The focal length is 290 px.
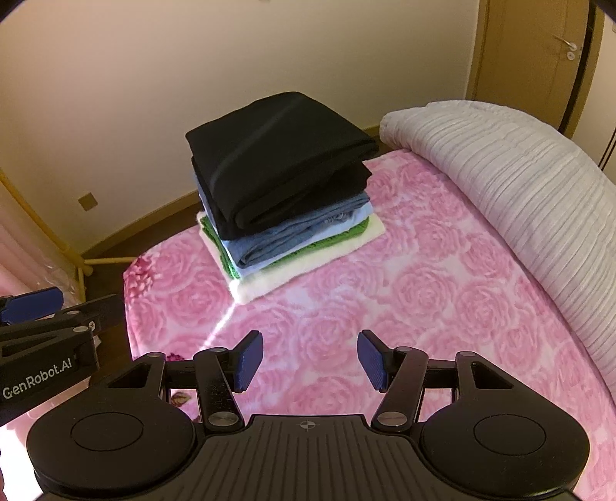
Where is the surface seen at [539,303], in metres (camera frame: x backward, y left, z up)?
(-0.518, -0.551, -0.084)

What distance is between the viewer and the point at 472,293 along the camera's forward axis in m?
0.566

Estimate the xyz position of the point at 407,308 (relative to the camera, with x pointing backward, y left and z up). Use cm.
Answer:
(-56.4, -20.3, -8.2)

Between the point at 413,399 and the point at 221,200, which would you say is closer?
the point at 413,399

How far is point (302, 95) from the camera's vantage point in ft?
1.645

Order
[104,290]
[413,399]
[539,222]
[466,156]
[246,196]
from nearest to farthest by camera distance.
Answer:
[413,399], [246,196], [539,222], [466,156], [104,290]

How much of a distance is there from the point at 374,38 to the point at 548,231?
1202mm

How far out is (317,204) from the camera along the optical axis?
1.591 feet

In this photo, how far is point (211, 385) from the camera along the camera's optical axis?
7.1cm

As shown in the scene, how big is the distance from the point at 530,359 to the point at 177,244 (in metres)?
0.863

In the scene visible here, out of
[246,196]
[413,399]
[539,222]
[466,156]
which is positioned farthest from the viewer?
[466,156]

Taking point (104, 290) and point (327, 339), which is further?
point (104, 290)

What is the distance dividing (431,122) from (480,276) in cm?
46.2

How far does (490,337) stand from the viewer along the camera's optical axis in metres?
0.508

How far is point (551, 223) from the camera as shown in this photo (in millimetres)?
480

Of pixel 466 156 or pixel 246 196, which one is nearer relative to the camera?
pixel 246 196

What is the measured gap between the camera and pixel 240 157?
42.5 cm

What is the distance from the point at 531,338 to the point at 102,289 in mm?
1744

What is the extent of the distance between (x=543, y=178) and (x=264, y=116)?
0.670 metres

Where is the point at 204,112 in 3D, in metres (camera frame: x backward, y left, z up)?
(-1.065, 0.461, 0.684)

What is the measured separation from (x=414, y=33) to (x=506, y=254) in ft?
4.249

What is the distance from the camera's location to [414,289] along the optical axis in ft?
1.916

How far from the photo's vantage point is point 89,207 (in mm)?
1105
